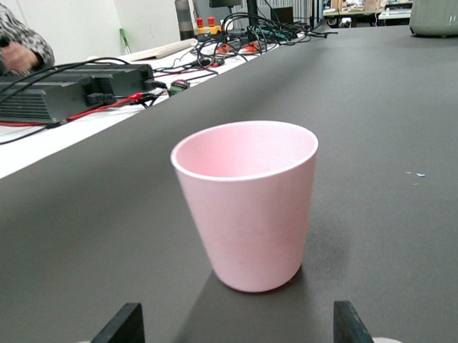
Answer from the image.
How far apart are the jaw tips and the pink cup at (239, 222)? Roughly 53 millimetres.
